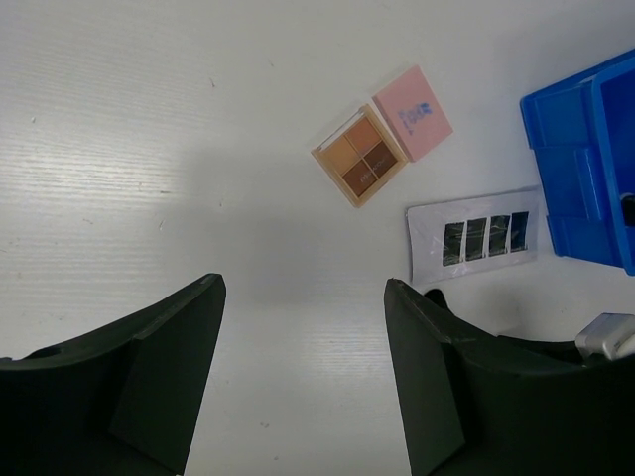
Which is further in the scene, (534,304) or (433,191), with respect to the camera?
(534,304)

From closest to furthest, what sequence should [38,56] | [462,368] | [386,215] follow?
1. [462,368]
2. [38,56]
3. [386,215]

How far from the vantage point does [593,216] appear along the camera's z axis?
0.379 meters

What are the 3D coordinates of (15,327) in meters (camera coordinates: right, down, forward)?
(-0.232, 0.066, 0.296)

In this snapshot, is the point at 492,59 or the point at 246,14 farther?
the point at 492,59

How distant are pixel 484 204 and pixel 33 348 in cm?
43.2

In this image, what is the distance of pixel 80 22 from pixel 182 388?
29.8 centimetres

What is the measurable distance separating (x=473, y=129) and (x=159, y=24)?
0.991 ft

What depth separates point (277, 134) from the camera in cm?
33.5

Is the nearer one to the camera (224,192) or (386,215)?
(224,192)

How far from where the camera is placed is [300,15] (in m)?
0.327

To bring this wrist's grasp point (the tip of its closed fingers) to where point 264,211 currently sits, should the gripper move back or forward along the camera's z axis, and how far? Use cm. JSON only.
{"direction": "forward", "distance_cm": 19.2}

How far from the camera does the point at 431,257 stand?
0.400 metres

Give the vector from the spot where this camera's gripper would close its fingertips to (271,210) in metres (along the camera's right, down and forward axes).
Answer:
(-0.034, -0.044, 0.194)

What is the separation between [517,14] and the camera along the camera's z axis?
391 millimetres

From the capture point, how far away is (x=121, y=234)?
1.015 ft

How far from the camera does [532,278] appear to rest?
44.7 cm

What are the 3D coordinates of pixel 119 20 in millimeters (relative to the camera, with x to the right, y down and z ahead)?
(-148, -166, 288)

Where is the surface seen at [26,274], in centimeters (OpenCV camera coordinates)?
(-22.1, 2.5, 29.3)

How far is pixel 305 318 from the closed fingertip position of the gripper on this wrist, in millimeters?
226

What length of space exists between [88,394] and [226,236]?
274mm

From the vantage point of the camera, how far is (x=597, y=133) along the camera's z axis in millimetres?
341

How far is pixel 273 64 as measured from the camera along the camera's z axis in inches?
12.84

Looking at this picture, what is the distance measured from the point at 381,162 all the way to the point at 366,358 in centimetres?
19.5

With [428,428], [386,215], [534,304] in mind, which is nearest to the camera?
[428,428]

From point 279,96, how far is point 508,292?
0.326m

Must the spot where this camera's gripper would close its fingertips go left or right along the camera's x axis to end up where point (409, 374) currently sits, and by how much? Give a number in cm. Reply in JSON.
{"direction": "right", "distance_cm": 3.2}
